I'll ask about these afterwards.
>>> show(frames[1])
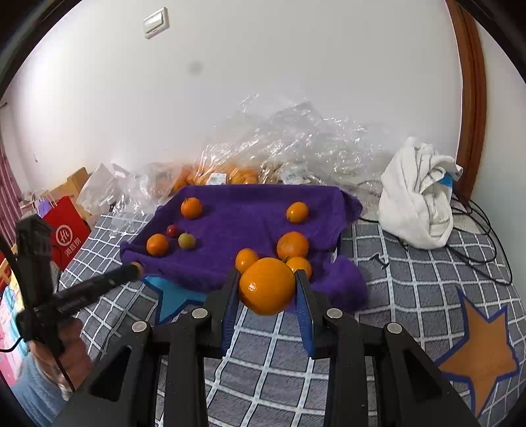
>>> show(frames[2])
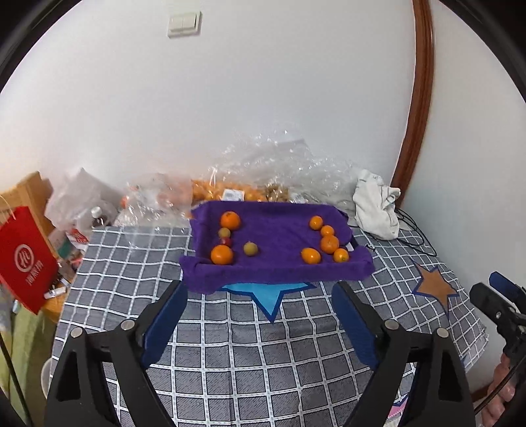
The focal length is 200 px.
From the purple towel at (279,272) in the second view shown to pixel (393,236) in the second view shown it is 34.2 cm.
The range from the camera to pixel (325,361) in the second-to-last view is 15.7 cm.
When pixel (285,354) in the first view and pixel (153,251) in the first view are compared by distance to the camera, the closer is pixel (285,354) in the first view.
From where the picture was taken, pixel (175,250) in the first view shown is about 31.2 cm away.
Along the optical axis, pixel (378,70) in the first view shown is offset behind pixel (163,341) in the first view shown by 23.6 cm.
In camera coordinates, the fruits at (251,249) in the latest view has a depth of 37.9 cm.
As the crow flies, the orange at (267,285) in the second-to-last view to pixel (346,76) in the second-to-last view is 45.7 cm.
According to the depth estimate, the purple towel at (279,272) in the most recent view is 33.4 cm from the camera.
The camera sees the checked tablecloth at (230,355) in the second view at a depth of 23.4 cm.
